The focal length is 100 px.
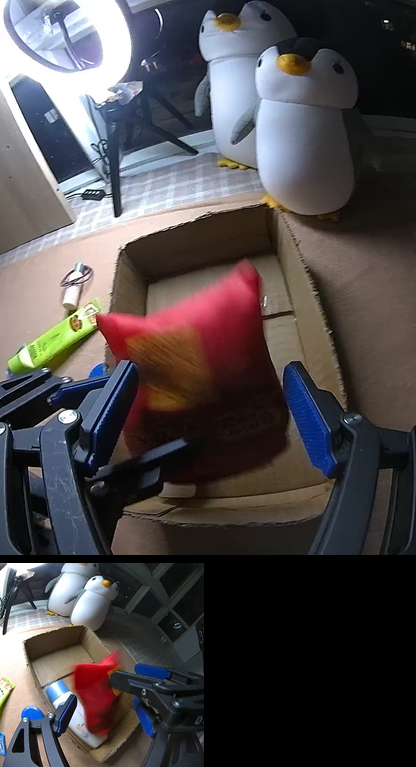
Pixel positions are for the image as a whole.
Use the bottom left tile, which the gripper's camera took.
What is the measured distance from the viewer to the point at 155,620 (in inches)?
45.75

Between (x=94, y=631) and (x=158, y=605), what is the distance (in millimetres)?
1132

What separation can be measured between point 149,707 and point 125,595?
0.787 meters

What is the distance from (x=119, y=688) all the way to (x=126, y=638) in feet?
1.348

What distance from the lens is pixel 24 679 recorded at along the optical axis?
0.163 metres

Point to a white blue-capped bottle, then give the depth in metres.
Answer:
[60,699], 0.149 metres

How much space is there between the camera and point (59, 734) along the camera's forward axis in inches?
2.32

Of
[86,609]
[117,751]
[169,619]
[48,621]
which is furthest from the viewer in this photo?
[169,619]

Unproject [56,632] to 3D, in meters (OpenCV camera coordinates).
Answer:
(-0.106, -0.076, 0.200)

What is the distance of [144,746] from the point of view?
0.184 meters

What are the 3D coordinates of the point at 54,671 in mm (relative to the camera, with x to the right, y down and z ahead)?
(-109, 14, 204)

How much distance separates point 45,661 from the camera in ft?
0.674

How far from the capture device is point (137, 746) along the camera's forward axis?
0.177 metres

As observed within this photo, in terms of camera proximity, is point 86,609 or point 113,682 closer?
point 113,682

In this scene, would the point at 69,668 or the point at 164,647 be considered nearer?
the point at 69,668

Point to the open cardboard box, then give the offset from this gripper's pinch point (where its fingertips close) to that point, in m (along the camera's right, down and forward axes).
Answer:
(54, 641), offset (-0.119, -0.100, 0.085)

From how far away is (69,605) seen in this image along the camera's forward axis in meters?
0.293

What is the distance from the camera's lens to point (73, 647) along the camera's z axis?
0.264m

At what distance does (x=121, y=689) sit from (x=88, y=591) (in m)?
0.280
